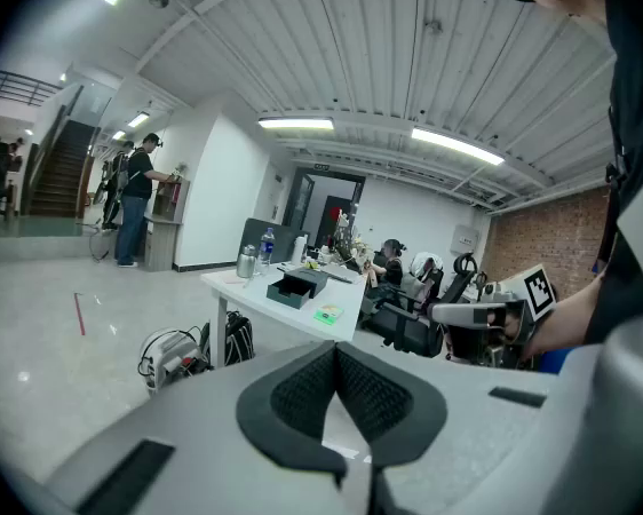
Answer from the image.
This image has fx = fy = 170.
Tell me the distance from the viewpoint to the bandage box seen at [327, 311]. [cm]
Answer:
Its depth is about 55.8 cm.
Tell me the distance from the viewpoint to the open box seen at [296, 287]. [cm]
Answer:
I'd say 71.1 cm.
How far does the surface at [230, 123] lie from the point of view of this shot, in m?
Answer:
It's 2.114 m away.
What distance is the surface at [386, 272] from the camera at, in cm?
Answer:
Maybe 206.8 cm.
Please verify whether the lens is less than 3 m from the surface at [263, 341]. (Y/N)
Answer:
Y
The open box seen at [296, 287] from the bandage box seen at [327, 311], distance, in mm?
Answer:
approx 203 mm
